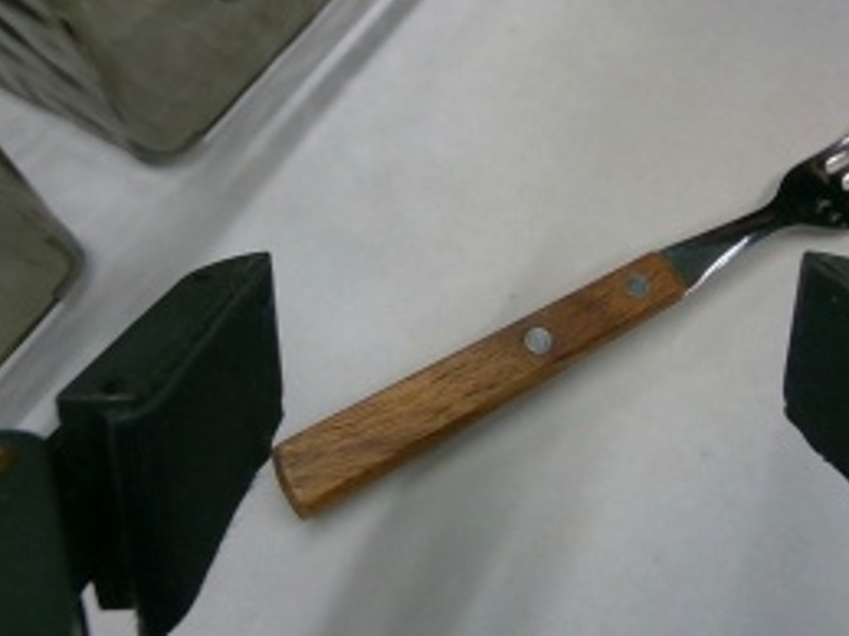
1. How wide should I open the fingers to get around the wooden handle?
Roughly 0.014 metres.
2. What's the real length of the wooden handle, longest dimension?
Probably 0.097 metres.
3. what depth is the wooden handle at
0.147 metres, roughly.
